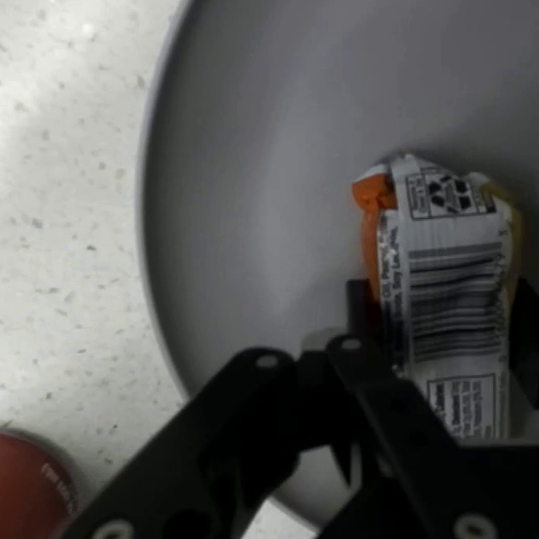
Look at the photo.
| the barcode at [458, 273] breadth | 2.3 centimeters |
